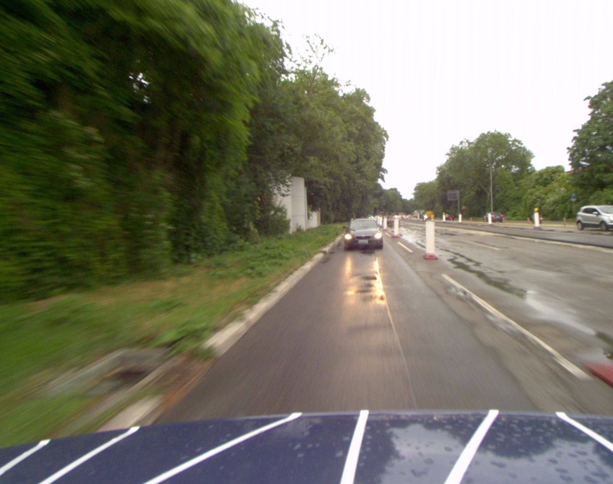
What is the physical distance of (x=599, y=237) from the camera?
18.1 metres

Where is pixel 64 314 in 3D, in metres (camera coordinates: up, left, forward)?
(-0.91, 2.99, 5.53)

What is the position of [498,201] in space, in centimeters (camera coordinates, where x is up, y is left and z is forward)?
(788, -3820, 6988)

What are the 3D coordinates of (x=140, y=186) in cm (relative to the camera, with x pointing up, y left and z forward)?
(127, 360, 926)

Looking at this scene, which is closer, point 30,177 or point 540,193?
point 30,177

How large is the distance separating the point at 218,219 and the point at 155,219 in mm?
4649

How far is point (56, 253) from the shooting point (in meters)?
6.87

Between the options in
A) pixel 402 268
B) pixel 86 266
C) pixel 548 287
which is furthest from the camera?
pixel 402 268

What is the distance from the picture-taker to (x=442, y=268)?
1174 cm

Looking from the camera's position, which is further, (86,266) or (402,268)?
(402,268)

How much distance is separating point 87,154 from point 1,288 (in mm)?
2812

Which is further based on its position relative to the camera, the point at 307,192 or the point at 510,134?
the point at 510,134

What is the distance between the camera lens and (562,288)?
7.80 metres

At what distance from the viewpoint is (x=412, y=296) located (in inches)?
315

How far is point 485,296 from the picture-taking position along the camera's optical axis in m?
7.48

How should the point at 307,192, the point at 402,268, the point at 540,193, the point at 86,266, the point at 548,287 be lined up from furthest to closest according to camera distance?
the point at 540,193 > the point at 307,192 > the point at 402,268 > the point at 548,287 > the point at 86,266

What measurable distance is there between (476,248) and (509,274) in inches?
322

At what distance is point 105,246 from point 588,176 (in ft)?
141

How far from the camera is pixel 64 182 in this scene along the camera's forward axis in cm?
640

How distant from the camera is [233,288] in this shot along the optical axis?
329 inches

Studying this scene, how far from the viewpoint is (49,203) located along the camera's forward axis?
6.71 metres

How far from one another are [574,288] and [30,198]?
10.1 meters

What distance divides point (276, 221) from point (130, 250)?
16.8 metres
